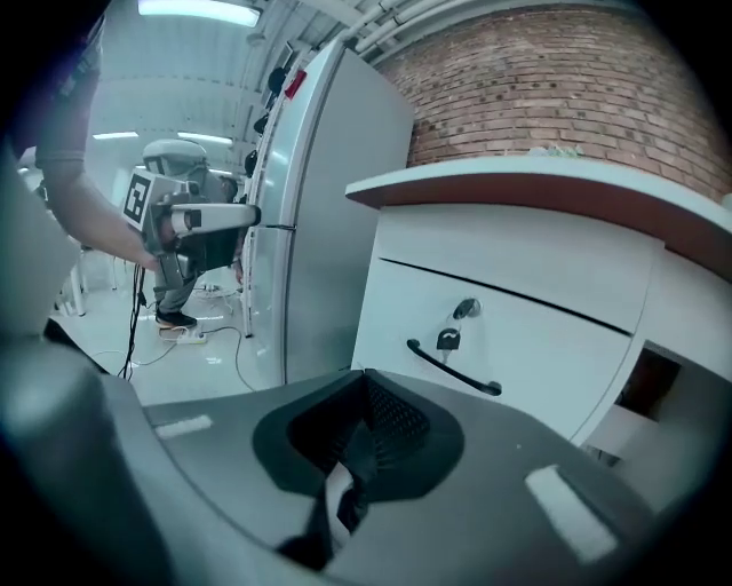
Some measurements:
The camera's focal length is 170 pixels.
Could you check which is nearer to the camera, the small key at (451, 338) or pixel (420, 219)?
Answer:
the small key at (451, 338)
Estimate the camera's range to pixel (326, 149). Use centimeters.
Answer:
48.0 centimeters.
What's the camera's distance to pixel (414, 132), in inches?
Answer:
30.2 inches.
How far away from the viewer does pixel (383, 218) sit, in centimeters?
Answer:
Its depth is about 25.5 centimeters.
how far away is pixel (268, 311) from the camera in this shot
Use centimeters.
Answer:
It's 56.5 centimeters away.
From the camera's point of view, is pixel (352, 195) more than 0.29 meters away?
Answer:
no
